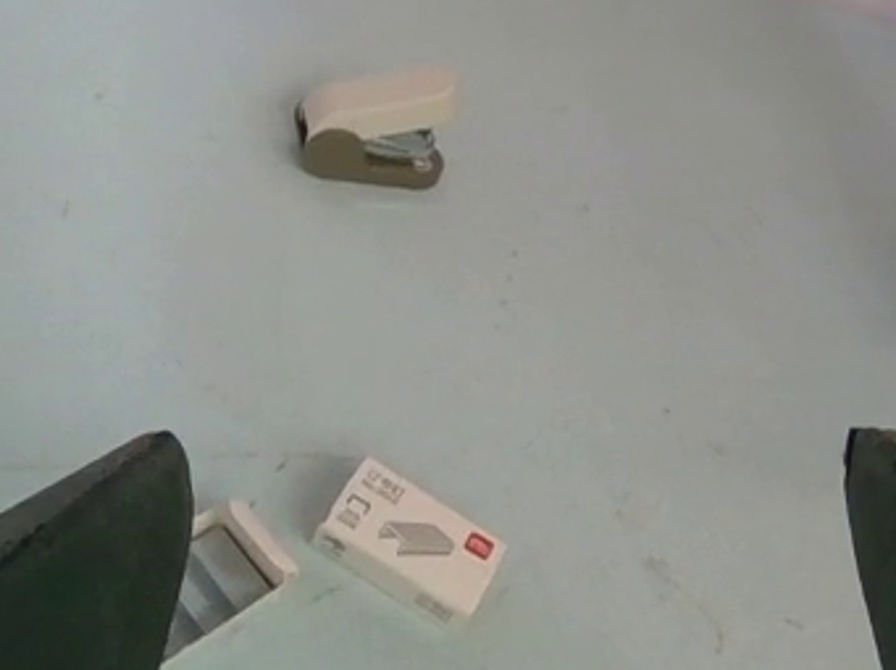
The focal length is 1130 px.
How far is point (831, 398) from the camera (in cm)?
50.7
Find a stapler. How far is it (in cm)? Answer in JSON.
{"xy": [371, 122], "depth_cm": 45.6}
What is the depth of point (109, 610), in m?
0.120
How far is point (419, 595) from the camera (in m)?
0.349
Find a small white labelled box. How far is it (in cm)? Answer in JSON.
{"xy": [411, 545], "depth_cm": 34.9}
